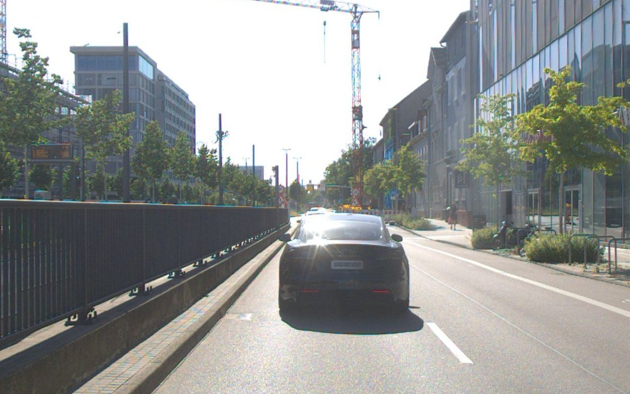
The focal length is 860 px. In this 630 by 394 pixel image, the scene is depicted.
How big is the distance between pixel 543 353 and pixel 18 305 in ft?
18.7

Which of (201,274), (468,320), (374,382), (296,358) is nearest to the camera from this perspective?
(374,382)

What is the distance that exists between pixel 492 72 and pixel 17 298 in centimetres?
5235

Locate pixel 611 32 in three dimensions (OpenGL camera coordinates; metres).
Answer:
(11.52, 6.09, -33.01)

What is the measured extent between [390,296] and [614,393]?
4740 millimetres

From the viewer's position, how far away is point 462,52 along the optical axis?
219 ft

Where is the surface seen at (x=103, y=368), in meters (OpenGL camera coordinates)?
(-1.76, -1.36, -7.16)

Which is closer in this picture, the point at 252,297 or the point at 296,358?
the point at 296,358

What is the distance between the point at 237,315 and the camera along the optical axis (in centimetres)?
1263

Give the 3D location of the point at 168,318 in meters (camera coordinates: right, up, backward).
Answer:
(-1.74, -1.38, -10.20)

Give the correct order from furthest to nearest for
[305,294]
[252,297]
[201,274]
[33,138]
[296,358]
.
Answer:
[33,138] → [252,297] → [201,274] → [305,294] → [296,358]

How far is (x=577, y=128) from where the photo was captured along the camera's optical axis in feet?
84.2

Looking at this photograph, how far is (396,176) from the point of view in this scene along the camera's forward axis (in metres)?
73.1

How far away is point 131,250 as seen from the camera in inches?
363

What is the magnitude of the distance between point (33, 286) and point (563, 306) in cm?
981

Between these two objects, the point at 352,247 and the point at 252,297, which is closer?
the point at 352,247

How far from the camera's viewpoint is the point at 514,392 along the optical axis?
7.32 m

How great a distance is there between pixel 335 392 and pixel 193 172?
50.3 m

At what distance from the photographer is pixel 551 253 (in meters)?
26.2

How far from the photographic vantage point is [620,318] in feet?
40.3

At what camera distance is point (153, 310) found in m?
9.40

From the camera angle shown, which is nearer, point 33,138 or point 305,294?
point 305,294

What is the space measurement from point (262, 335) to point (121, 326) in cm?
297
